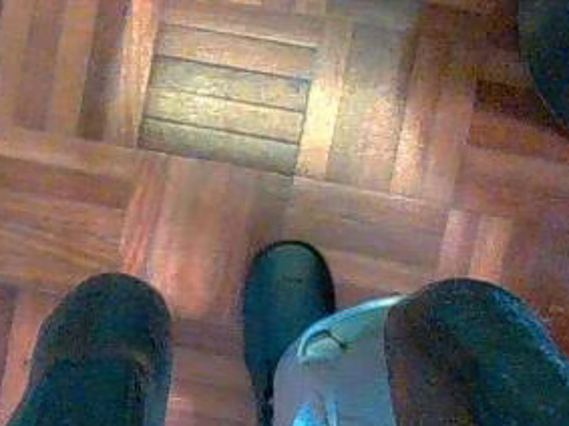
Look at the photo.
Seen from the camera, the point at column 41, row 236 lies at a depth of 0.630m.
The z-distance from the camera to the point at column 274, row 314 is 0.588m.
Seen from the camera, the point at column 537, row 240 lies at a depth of 0.650m.
